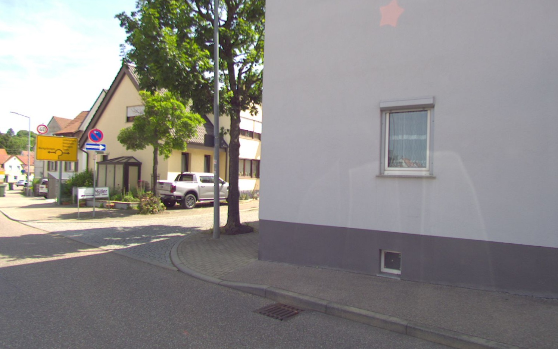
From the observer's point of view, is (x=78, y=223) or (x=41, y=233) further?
(x=78, y=223)

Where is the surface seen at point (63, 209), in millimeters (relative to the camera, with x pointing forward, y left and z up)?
(18014, 10369, -1633)

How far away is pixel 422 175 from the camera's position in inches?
217

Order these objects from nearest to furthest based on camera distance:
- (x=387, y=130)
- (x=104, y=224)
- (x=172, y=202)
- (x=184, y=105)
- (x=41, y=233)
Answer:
(x=387, y=130) < (x=41, y=233) < (x=104, y=224) < (x=184, y=105) < (x=172, y=202)

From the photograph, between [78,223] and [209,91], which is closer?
[209,91]

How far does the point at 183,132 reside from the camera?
733 inches

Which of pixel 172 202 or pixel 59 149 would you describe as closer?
pixel 172 202

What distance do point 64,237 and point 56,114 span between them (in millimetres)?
54754

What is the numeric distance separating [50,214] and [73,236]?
7218 mm

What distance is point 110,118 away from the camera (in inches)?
943

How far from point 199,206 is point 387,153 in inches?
578

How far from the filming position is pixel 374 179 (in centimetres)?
589

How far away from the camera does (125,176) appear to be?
2142cm

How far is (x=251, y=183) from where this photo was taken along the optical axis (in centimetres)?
2641

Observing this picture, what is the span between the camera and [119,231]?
35.7 feet

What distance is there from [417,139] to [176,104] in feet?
42.3

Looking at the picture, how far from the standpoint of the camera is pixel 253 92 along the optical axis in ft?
38.3

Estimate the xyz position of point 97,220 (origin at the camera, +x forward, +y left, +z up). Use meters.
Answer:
(14.47, 7.02, -1.72)

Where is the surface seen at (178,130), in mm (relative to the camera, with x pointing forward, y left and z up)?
(17813, 4789, 2069)

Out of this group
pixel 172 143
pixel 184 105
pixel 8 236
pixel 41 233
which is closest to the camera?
pixel 8 236

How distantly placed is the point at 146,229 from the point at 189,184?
27.1 feet

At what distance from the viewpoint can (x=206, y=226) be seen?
35.4 ft

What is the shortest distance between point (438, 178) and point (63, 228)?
11.0 meters
